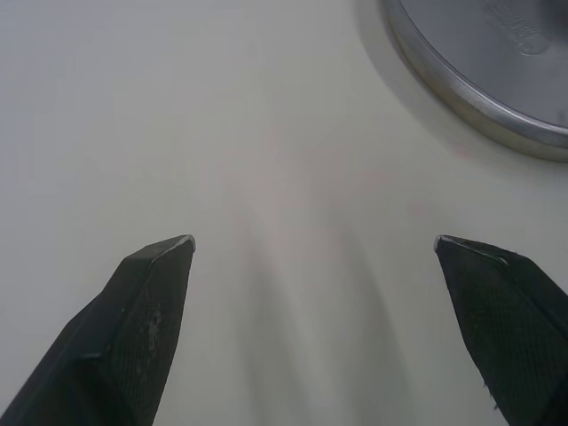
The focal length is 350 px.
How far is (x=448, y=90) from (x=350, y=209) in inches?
2.67

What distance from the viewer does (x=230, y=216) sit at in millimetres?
158

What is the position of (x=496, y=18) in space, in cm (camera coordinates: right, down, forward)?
(10.6, -9.9, 17.5)

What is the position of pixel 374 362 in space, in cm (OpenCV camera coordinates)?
(3.2, 5.5, 12.8)

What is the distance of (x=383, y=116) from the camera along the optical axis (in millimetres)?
167

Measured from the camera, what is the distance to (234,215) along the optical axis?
158mm

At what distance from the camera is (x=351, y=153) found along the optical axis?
162mm

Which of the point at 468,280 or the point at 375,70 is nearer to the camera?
the point at 468,280

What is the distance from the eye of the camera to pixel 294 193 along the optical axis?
0.158 metres

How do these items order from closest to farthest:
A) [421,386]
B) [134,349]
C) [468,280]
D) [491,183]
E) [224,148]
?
1. [134,349]
2. [468,280]
3. [421,386]
4. [491,183]
5. [224,148]

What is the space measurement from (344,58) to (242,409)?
0.558ft

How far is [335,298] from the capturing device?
13.9cm

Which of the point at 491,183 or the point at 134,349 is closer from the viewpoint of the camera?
the point at 134,349

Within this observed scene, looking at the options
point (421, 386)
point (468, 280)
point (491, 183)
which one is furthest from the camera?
point (491, 183)

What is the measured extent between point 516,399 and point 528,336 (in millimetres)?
14

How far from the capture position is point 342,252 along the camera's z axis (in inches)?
5.72

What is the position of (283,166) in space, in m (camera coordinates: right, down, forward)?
(-0.001, -0.022, 0.164)

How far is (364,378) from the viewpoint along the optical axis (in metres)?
0.127

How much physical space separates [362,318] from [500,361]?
0.065 m

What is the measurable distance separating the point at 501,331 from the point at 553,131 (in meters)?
0.099

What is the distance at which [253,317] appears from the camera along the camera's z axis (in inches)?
5.56

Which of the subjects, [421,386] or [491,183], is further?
[491,183]

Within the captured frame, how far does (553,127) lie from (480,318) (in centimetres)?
9.5
